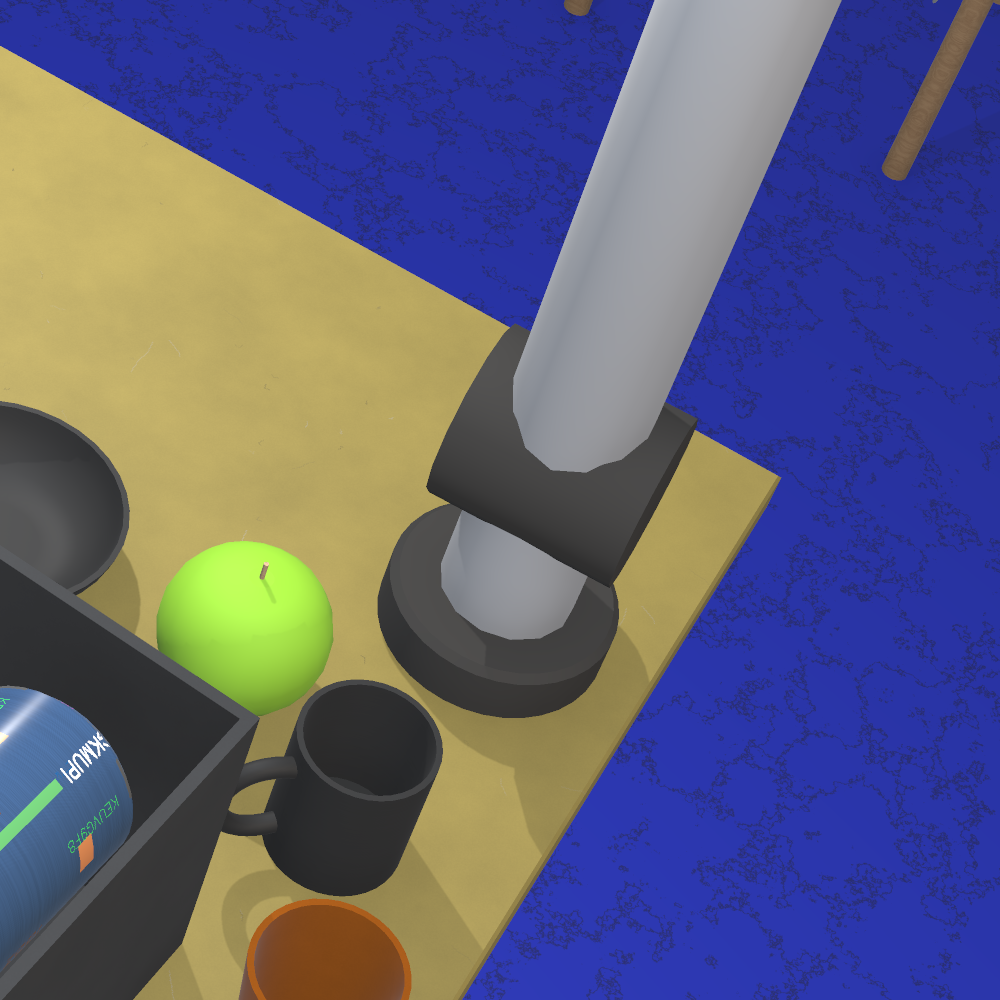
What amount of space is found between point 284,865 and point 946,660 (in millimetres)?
1395

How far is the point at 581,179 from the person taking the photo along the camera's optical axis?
297.8 cm

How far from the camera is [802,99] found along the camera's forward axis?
10.375 feet

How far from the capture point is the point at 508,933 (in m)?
2.349

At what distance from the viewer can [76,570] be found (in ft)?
4.749

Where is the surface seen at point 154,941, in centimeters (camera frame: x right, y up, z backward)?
(-14.9, -19.0, -128.1)

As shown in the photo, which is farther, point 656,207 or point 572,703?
point 572,703

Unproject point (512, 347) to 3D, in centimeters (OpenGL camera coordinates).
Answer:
(0.6, 7.1, -138.9)

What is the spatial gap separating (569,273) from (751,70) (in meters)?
0.160

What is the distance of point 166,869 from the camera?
1.221m

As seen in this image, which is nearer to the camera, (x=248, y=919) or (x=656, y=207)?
(x=656, y=207)

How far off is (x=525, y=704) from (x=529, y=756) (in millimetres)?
26

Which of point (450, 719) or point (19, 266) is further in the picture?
point (19, 266)

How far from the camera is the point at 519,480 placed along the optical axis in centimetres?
137.5

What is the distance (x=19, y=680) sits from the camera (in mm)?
1275

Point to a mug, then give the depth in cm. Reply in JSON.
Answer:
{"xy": [334, 818], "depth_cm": 133.4}

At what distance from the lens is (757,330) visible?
2.900m

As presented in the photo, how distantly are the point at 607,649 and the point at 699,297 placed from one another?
253mm
